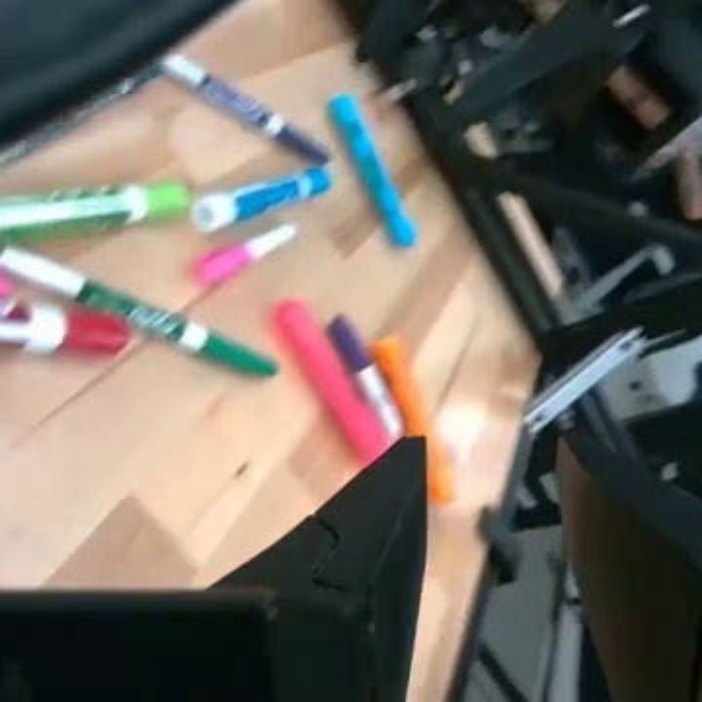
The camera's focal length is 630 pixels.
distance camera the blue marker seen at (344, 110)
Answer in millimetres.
Maybe 474 mm.
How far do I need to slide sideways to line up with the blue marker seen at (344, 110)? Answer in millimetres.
84 mm to the left, approximately.
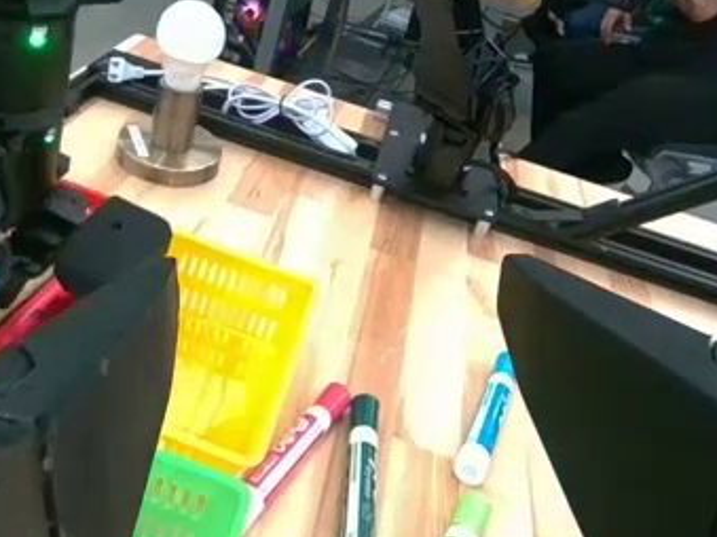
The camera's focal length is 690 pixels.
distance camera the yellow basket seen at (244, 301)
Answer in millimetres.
Maybe 466 mm.
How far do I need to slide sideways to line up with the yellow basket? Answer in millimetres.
38 mm to the left, approximately.
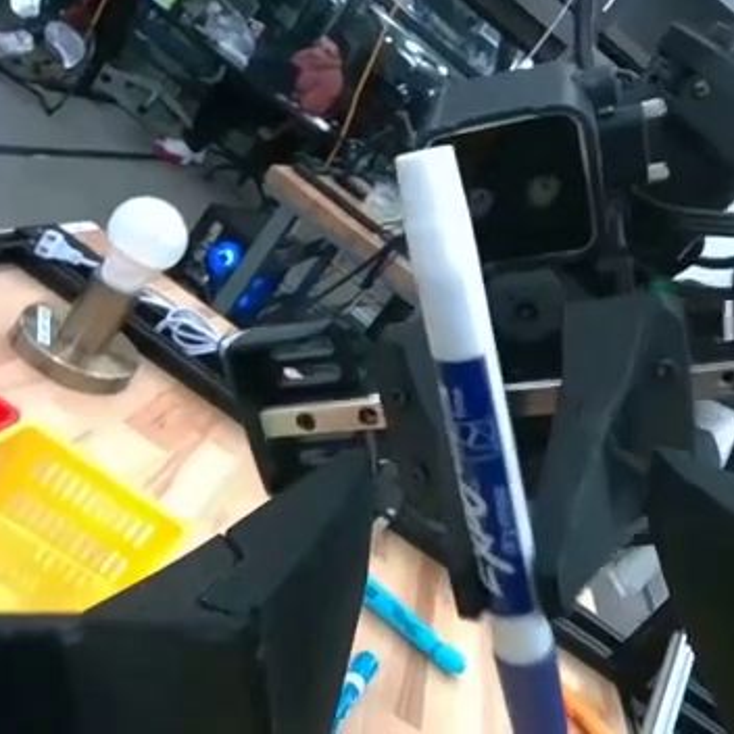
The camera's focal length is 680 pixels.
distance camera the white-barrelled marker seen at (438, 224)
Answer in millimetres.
Maybe 98 mm.
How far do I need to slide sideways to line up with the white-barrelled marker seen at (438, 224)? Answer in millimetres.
12 mm to the left, approximately.
